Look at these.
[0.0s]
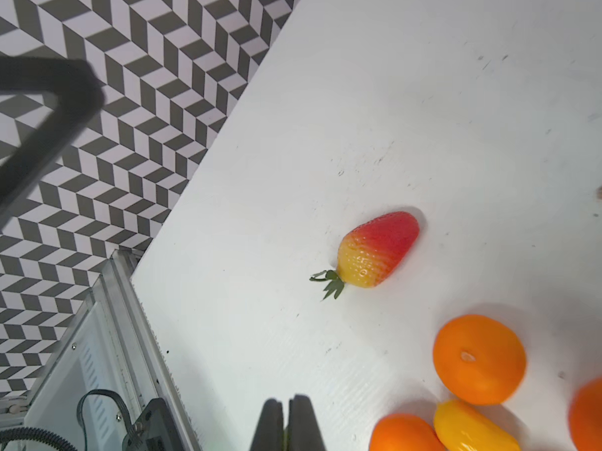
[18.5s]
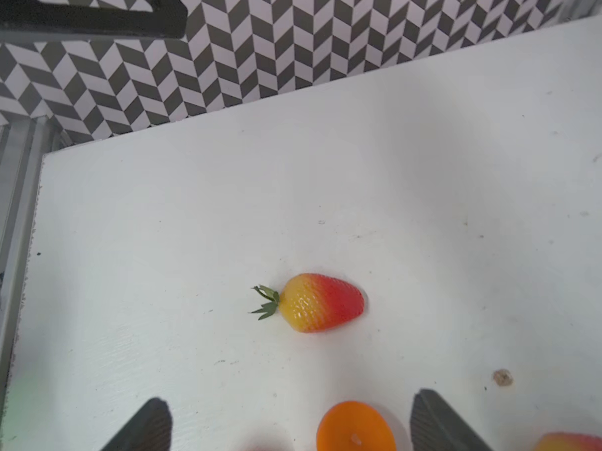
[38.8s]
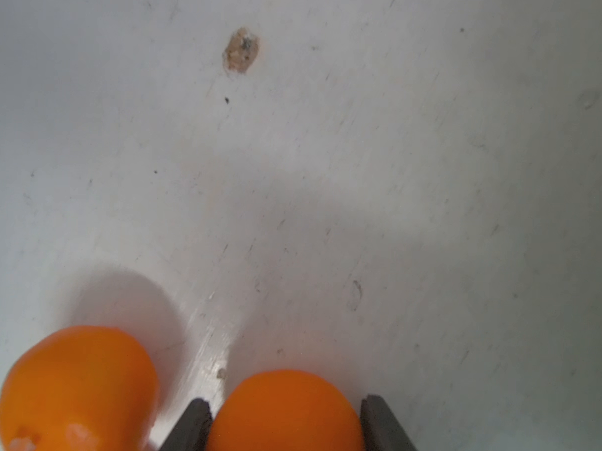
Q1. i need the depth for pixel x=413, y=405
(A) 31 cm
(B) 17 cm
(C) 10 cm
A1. C

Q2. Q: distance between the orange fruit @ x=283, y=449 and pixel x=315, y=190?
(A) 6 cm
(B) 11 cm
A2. A

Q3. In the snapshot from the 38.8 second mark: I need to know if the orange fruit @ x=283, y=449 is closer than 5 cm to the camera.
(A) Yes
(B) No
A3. B

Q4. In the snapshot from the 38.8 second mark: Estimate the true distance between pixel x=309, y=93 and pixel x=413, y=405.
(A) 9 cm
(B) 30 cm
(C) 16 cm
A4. A

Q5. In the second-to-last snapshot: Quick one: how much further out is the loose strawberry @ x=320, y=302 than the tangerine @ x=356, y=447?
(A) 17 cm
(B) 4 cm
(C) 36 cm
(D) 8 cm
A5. B

